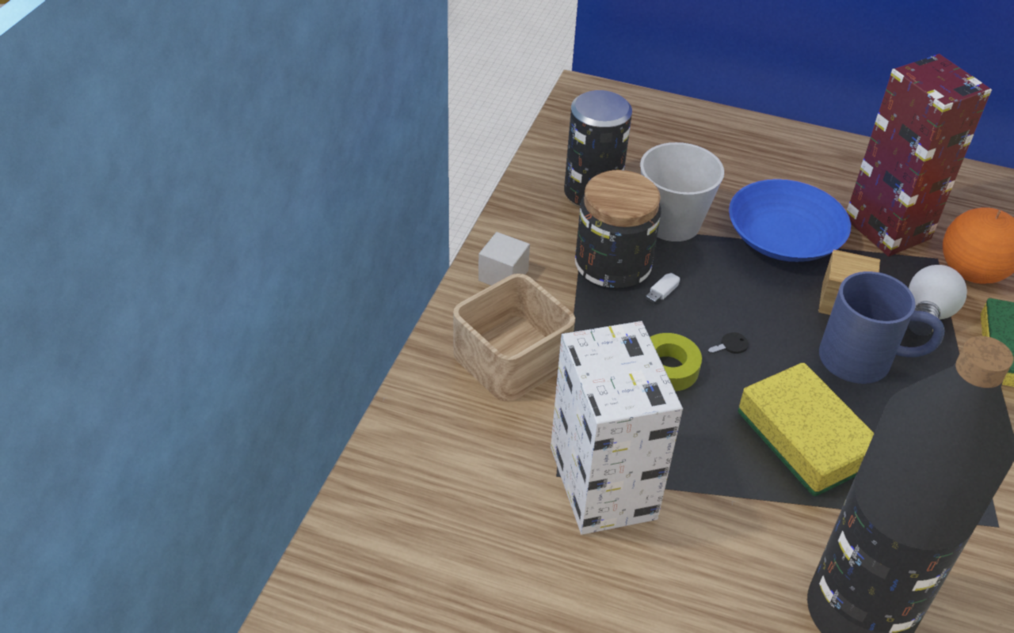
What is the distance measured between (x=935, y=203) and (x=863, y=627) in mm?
530

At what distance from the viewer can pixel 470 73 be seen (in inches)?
109.04

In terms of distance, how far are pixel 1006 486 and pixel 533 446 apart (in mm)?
431

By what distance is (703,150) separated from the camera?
122.7 cm

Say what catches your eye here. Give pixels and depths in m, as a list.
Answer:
- box (915, 152): 1.143 m
- cup (682, 176): 1.256 m

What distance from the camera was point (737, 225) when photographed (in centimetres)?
123.2

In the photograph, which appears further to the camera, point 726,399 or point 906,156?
point 906,156

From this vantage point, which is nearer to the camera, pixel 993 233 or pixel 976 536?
pixel 976 536

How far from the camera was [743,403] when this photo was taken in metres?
1.052

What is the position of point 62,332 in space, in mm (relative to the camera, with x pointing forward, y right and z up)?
(847, -337, -12)

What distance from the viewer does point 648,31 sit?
148.8 centimetres

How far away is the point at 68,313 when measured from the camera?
2.784ft

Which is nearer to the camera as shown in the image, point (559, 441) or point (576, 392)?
point (576, 392)

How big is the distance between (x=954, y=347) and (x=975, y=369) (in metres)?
0.469

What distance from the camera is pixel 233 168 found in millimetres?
1036

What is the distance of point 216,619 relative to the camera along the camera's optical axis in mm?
1278

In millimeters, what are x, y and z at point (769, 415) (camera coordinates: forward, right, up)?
(1022, 240, -91)

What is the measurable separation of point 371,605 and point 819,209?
68.0 centimetres
